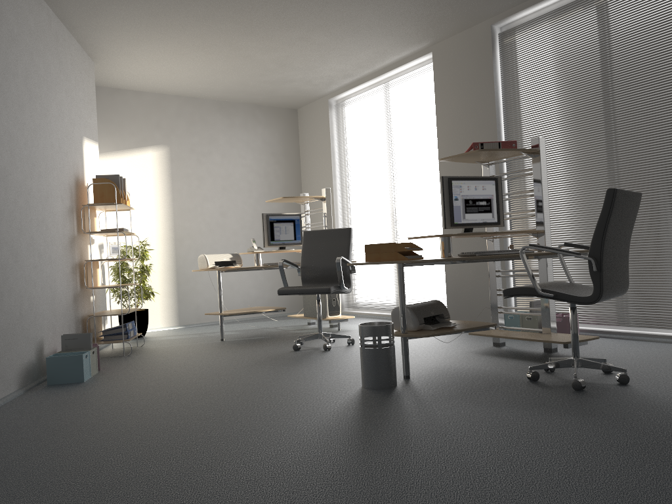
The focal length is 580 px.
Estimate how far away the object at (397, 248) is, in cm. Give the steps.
Endpoints: (365, 249), (421, 247)
True span ≈ 36.6 cm
Span in the image = √((421 − 365)² + (249 − 247)²) = 56 px
Distance = focal length × true span / span in the image = 580 × 36.6 / 56 = 379.1 cm
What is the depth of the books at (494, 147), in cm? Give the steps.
Endpoints: (468, 147), (517, 144)
True span ≈ 36.2 cm
Span in the image = √((517 − 468)² + (147 − 144)²) = 49 px
Distance = focal length × true span / span in the image = 580 × 36.2 / 49 = 428.5 cm
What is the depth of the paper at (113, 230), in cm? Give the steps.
Endpoints: (100, 230), (129, 230)
True span ≈ 27.3 cm
Span in the image = 129 − 100 = 29 px
Distance = focal length × true span / span in the image = 580 × 27.3 / 29 = 546.0 cm
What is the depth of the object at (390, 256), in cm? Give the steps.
Endpoints: (365, 257), (421, 255)
True span ≈ 36.1 cm
Span in the image = √((421 − 365)² + (257 − 255)²) = 56 px
Distance = focal length × true span / span in the image = 580 × 36.1 / 56 = 373.9 cm
